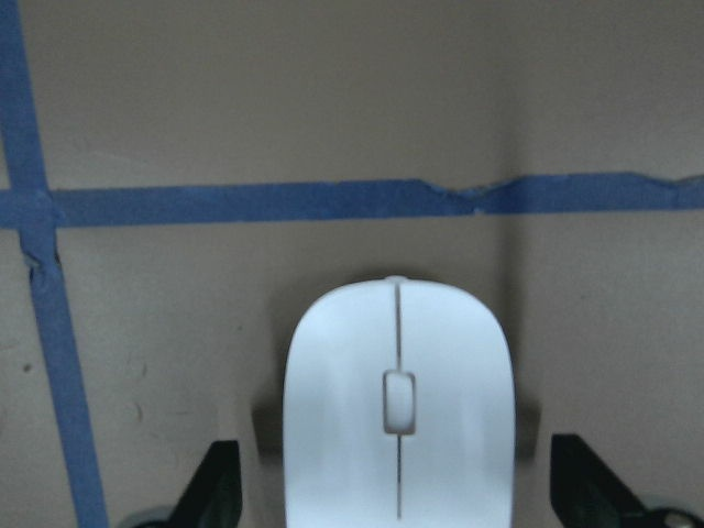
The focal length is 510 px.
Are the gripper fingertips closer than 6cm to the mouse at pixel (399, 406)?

Yes

